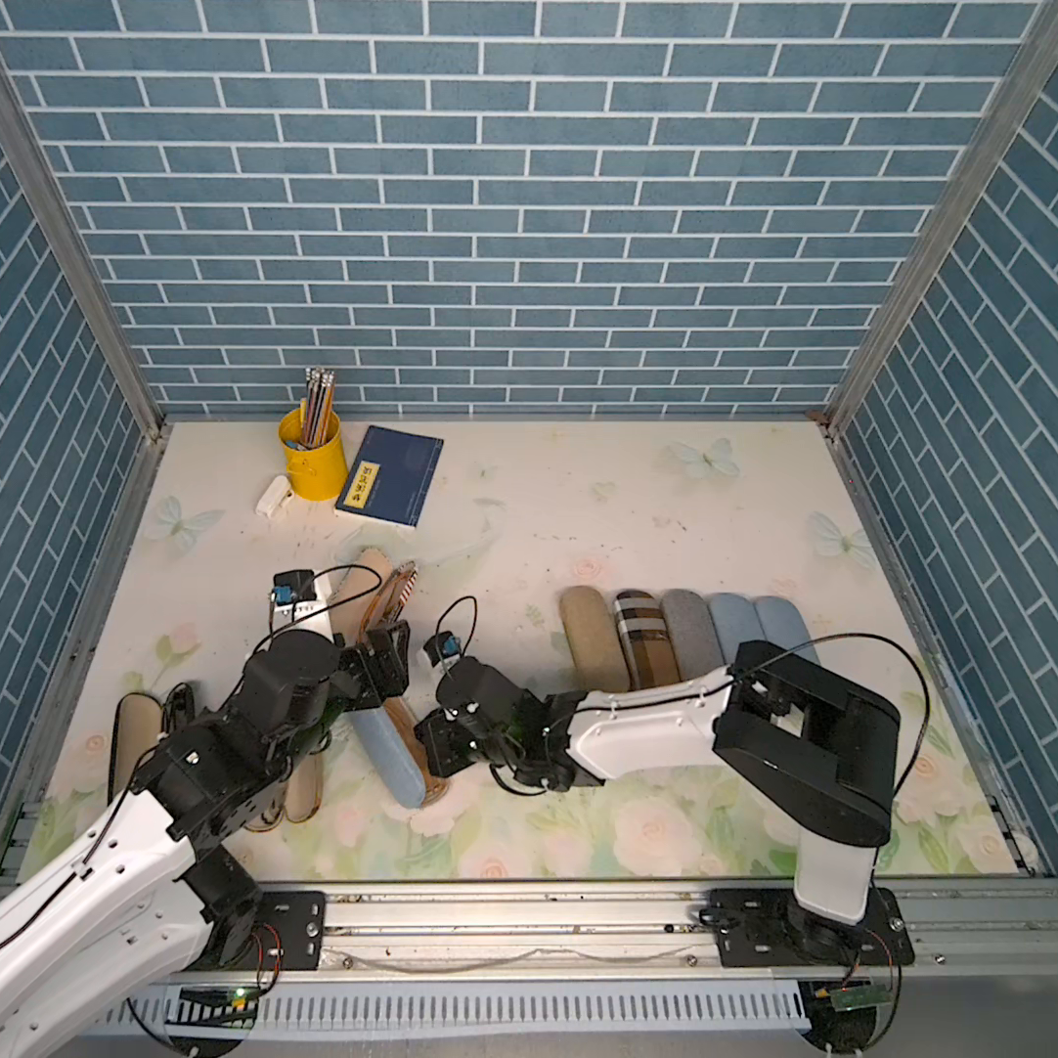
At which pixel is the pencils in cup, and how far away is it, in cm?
(319, 379), 104.3 cm
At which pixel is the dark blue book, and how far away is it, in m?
(390, 473), 1.143 m
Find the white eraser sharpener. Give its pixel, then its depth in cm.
(276, 496), 108.5 cm
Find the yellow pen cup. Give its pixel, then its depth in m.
(314, 474), 1.064 m
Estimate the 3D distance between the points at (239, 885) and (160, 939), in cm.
8.2
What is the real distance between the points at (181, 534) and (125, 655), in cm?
19.7
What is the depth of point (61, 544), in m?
1.008
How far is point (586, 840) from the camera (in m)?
0.816
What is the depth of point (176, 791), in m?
0.526
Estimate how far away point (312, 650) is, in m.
0.582
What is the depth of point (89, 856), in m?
0.486
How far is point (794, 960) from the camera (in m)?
0.733
